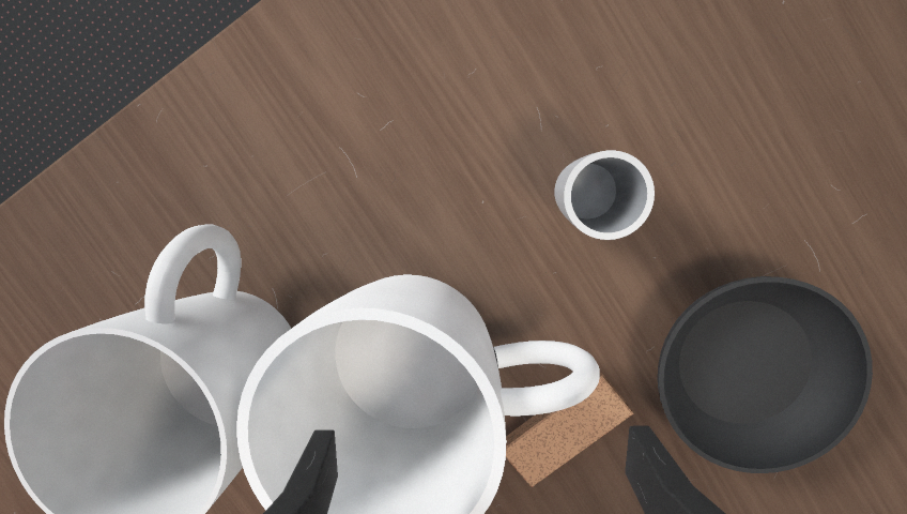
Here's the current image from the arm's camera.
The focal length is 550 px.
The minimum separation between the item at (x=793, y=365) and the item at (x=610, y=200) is 4.9 centimeters.
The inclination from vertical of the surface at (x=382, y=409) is 90°.
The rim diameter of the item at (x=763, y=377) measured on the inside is 8.5 centimeters.
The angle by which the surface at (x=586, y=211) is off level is 0°.
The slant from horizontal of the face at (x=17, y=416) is 89°.
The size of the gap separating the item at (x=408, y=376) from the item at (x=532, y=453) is 2.0 centimeters.
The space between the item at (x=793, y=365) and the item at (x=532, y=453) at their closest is 1.5 centimeters.
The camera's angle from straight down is 10°.
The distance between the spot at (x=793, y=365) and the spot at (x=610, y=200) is 11.6 centimeters.
